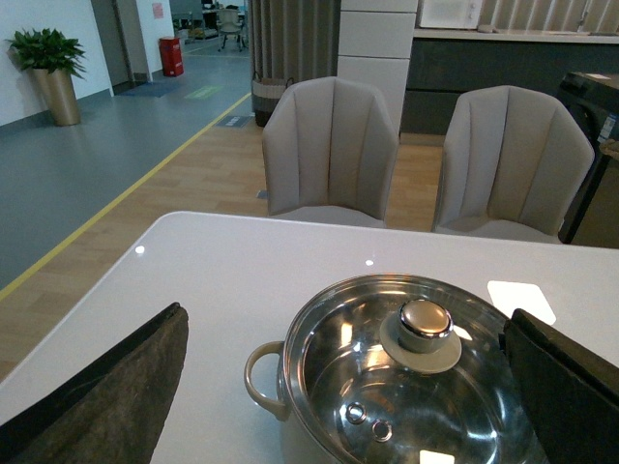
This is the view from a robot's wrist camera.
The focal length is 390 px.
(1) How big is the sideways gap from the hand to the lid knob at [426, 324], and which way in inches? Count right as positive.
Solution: 3.4
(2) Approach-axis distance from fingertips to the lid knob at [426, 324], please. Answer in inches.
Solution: 6.2
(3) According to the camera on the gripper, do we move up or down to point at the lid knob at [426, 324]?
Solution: down
